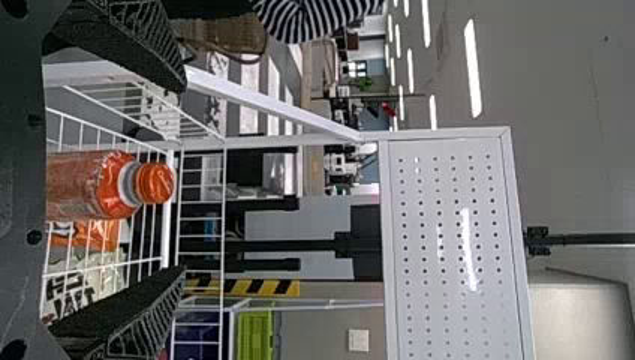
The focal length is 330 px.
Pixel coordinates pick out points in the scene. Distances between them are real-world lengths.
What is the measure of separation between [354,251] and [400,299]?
0.914 m

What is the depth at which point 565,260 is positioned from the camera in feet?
7.567

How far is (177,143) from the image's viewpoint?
0.538m

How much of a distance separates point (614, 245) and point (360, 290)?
50.64 inches

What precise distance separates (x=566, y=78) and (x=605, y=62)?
32.7 centimetres

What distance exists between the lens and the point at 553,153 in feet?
8.007

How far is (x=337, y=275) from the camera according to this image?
2067 mm

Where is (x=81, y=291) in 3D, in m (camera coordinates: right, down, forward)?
(-0.358, 0.171, 0.487)

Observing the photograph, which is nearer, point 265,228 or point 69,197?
point 69,197

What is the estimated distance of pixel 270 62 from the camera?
4.666 meters

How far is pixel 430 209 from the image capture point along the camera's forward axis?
467 mm

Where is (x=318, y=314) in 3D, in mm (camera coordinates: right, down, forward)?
(4, 857, 2047)

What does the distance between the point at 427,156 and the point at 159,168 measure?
35.9cm

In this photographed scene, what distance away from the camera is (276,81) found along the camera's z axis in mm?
4891

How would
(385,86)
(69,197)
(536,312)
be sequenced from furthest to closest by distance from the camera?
(385,86) → (536,312) → (69,197)

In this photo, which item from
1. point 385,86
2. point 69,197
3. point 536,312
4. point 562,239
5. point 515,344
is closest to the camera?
point 69,197

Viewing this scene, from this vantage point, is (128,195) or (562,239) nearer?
(128,195)

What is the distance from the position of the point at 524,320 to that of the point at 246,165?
6.888 ft

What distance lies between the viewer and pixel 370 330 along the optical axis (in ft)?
6.471

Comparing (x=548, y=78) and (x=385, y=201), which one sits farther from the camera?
(x=548, y=78)

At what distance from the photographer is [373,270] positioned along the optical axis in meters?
1.399

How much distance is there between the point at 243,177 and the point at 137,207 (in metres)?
2.089

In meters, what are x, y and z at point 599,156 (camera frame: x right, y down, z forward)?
(1.802, -0.140, 2.050)
